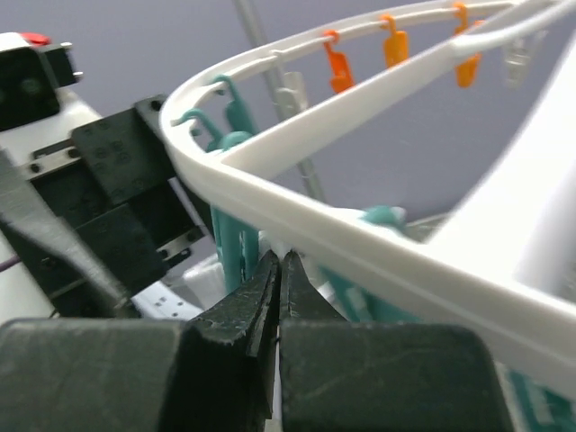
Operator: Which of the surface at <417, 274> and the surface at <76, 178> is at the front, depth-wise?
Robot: The surface at <417, 274>
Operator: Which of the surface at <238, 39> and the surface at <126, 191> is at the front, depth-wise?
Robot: The surface at <126, 191>
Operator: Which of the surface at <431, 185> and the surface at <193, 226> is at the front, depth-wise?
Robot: The surface at <193, 226>
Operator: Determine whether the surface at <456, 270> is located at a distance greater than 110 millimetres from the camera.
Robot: No
